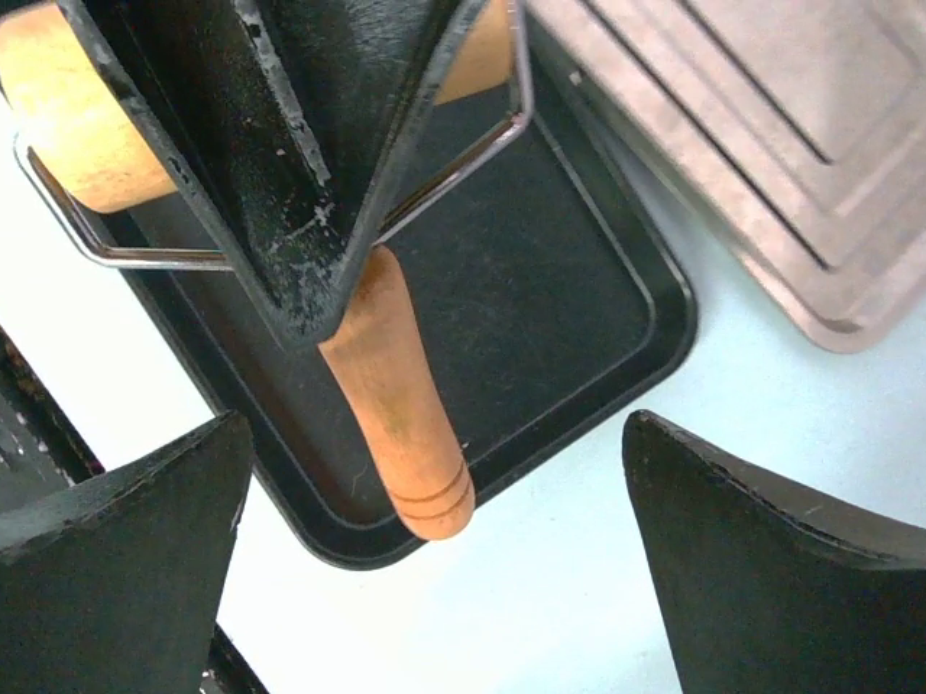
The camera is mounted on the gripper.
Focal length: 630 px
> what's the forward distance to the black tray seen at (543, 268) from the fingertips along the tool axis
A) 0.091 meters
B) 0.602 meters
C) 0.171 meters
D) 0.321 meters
C)
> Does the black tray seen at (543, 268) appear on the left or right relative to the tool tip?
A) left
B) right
B)
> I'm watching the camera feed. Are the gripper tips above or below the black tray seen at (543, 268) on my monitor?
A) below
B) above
A)
